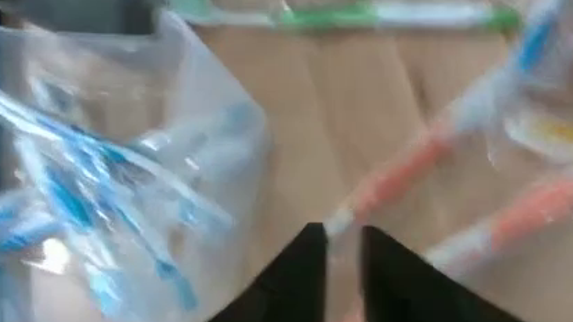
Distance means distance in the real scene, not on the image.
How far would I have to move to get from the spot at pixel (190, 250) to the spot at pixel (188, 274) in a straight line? 0.011 m.
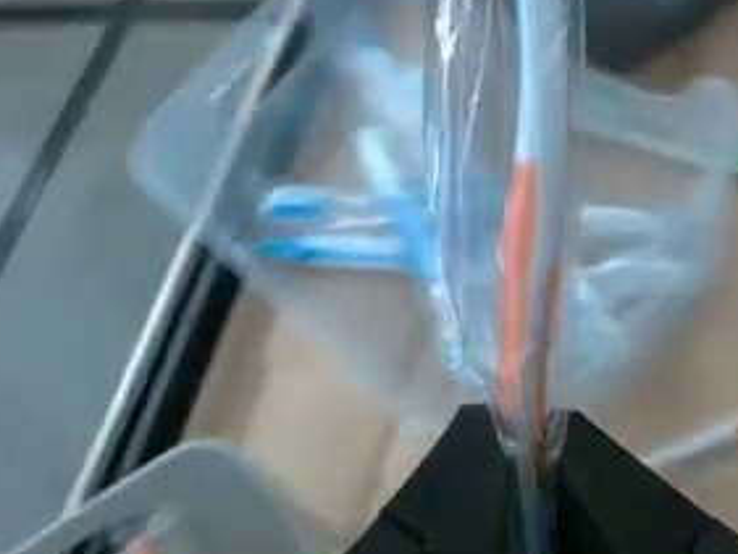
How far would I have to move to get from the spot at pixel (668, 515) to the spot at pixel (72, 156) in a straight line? 1.990 m.
